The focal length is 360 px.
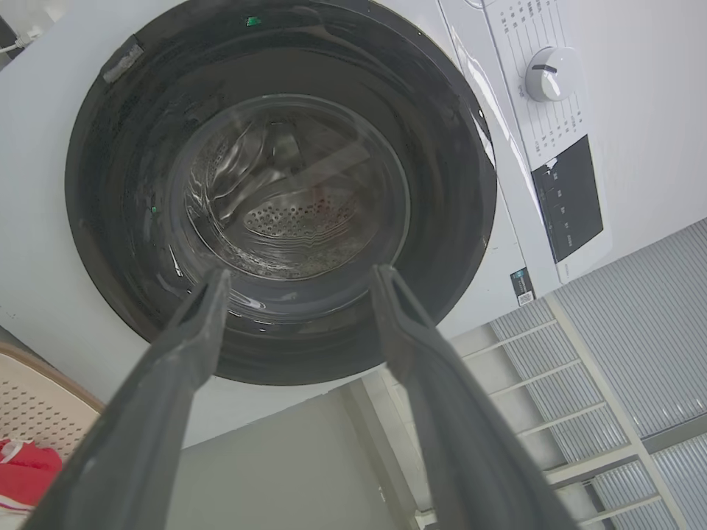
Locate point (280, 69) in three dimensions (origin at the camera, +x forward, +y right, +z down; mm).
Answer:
(349, -73, -195)

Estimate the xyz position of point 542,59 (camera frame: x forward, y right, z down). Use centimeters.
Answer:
(40.2, 20.1, -22.0)

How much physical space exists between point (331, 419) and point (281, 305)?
3.804ft

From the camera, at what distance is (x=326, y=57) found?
343 mm

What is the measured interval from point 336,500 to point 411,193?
1.23m

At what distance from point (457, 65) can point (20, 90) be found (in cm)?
46.4

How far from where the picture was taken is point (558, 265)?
1.846 ft

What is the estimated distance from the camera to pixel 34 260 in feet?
1.39

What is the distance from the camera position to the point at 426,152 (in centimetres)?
40.8

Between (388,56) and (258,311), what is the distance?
1.202 feet

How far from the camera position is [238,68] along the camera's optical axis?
1.115 ft

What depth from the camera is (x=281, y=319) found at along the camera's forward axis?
53.2 cm

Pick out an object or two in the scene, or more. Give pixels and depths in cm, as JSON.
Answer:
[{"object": "dark control panel", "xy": [566, 199], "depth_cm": 51.0}]

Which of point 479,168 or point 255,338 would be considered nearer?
point 479,168

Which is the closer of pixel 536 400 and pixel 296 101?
pixel 296 101

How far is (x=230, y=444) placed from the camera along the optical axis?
88.7cm

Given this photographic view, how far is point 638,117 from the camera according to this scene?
495mm

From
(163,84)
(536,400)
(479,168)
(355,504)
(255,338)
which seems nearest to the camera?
(163,84)
